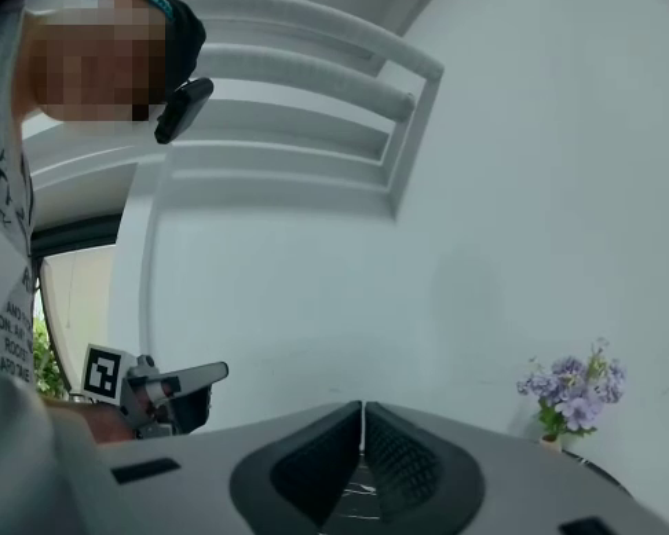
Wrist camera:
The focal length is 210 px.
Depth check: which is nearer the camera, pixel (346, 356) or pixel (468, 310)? Pixel (468, 310), it seems.
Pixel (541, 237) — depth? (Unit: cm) About 35.1 cm from the camera.
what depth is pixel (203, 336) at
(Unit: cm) 55.0 cm from the camera.
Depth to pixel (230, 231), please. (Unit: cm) About 68.5 cm from the camera.
